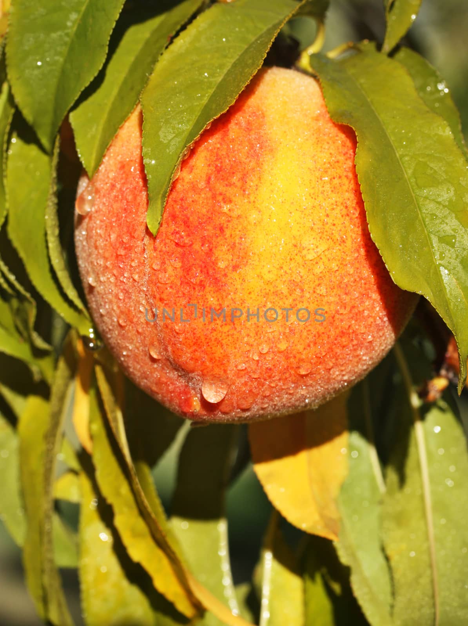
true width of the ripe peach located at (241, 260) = 7 centimetres
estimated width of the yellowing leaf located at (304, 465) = 3 centimetres
